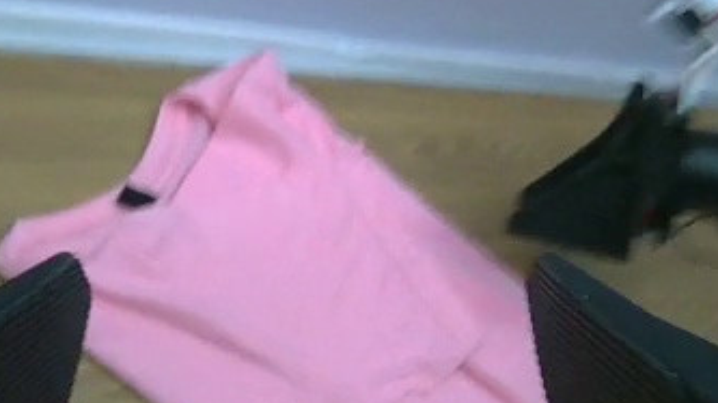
Q: Give the along-axis distance from the fingertip plane to the pink cloth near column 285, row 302.
A) 10.1 centimeters
B) 18.3 centimeters
A: B) 18.3 centimeters
Q: How far do I need to slide sideways to line up with the pink cloth?
A) right by 2.6 centimeters
B) left by 2.6 centimeters
A: B) left by 2.6 centimeters
